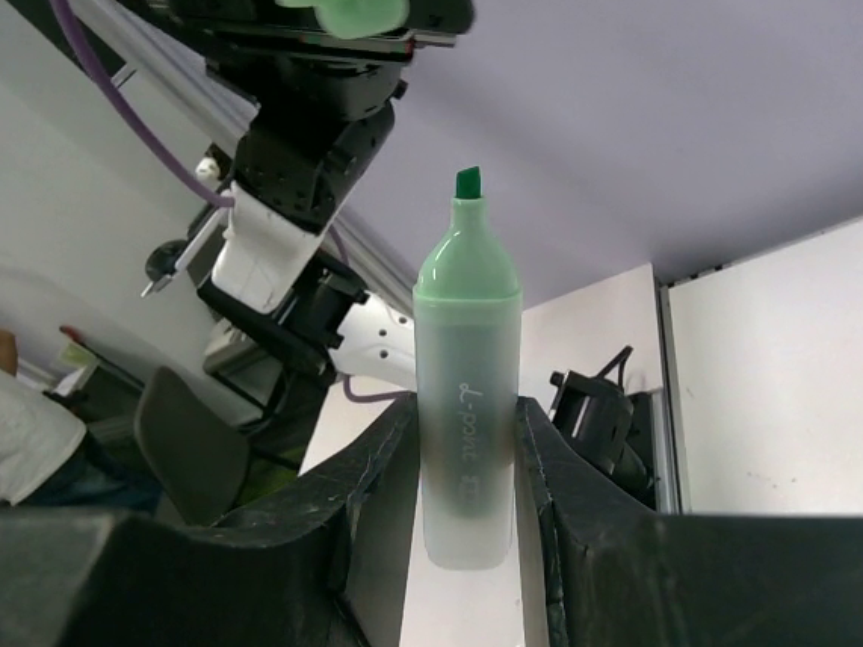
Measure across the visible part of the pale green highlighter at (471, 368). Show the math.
Real size ≈ 2.4 cm
Edge pixels: (416, 368), (517, 368)
Apparent size = 517 - 416 = 101 px
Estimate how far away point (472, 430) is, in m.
0.14
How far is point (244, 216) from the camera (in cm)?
34.8
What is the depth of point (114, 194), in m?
2.36
